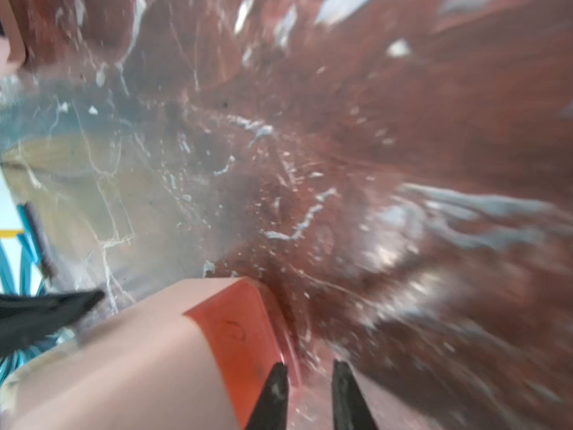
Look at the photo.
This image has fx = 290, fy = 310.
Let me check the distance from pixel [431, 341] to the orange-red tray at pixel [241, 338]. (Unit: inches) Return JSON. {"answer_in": 2.4}
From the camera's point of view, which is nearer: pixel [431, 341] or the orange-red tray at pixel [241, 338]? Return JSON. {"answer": "pixel [431, 341]"}
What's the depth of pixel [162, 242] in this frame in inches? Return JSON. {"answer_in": 6.9}
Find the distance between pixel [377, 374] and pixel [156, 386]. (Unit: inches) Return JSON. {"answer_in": 2.6}
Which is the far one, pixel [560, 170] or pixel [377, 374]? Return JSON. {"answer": "pixel [377, 374]"}
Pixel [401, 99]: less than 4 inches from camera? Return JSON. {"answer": true}
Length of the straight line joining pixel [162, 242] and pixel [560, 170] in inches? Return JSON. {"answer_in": 7.0}
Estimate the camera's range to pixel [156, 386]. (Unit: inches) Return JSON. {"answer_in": 3.3}
